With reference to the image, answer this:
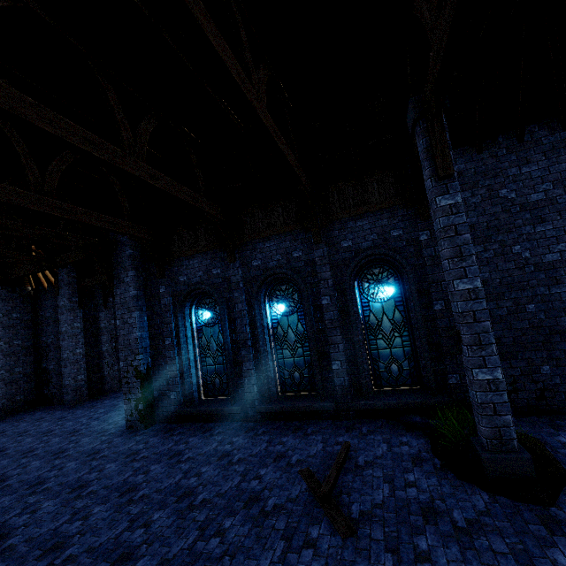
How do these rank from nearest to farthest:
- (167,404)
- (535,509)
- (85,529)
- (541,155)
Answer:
1. (535,509)
2. (85,529)
3. (541,155)
4. (167,404)

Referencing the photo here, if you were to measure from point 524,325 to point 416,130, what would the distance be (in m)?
5.47

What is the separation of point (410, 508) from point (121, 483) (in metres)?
6.22

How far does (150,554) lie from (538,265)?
989 centimetres

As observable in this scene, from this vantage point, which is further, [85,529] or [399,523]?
[85,529]

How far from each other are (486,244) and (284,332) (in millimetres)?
6264

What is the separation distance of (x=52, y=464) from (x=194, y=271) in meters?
6.95

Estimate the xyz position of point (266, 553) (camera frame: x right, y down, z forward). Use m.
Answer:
(-0.23, 3.86, 4.04)

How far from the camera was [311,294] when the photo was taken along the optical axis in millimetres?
8820

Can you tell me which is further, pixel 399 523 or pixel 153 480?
pixel 153 480

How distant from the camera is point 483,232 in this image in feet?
24.4

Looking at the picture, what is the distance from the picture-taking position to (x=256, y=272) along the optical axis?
9461 millimetres

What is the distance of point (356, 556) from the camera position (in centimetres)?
378

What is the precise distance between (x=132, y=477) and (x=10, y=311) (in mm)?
15622

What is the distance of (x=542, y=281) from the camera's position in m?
6.97

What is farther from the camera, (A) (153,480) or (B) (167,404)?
(B) (167,404)

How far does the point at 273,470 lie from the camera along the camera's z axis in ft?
20.1

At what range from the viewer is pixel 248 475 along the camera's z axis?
6113mm

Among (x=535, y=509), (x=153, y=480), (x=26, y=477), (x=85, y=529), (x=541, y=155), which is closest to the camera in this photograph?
(x=535, y=509)

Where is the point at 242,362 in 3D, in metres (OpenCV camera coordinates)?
(-1.33, 2.62, 9.38)

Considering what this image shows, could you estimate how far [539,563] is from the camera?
3.33 meters

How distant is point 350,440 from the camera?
6.97 meters

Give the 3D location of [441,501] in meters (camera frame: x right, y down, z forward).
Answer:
(2.54, 3.50, 4.53)
